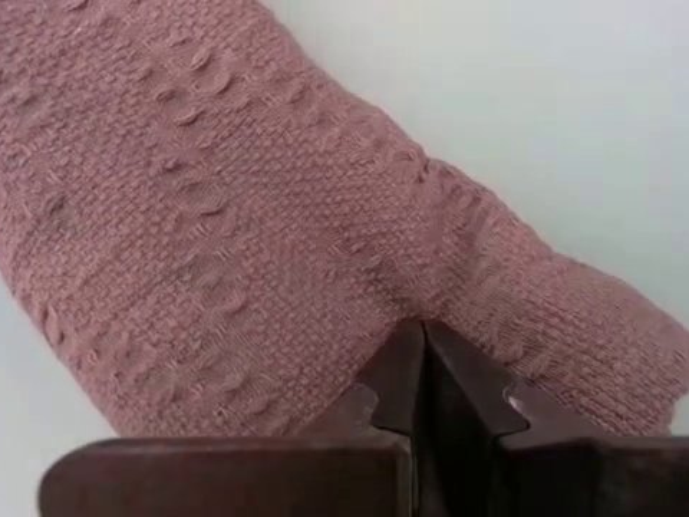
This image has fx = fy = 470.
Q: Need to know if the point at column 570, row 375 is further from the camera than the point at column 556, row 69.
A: No
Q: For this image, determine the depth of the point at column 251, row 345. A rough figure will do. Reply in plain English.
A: Somewhere near 10 centimeters.
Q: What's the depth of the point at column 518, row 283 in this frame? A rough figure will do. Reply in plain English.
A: Looks like 10 centimeters.
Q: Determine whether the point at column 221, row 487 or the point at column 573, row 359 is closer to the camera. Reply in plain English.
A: The point at column 221, row 487, by the look of it.
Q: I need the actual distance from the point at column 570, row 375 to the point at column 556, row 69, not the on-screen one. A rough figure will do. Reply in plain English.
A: About 8 centimeters apart.
